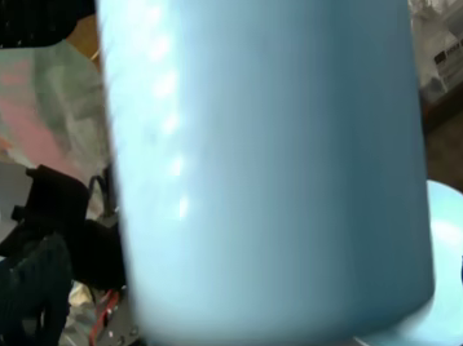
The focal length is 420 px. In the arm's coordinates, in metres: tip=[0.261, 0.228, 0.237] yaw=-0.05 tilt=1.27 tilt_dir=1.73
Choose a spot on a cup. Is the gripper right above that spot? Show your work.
Cup: pixel (263, 107)
Spot straight below the gripper: (257, 270)
Gap right in the picture ~ 0.028 m
Gap up in the picture ~ 0.003 m
Picture right, in the arm's axes = (cos(yaw), sin(yaw)) = (cos(-0.05), sin(-0.05)) = (0.999, -0.050)
Picture up, in the arm's axes = (-sin(yaw), cos(yaw)) = (0.050, 0.999)
Move = gap right * picture right + gap up * picture up = 0.028 * (0.999, -0.050) + 0.003 * (0.050, 0.999) = (0.028, 0.002) m
New position = tip + move = (0.261, 0.228) + (0.028, 0.002) = (0.289, 0.230) m
Distance to move = sqrt(0.028**2 + 0.002**2) = 0.028 m
Lined up (within 0.02 m)? 0.028 >= 0.02, so no
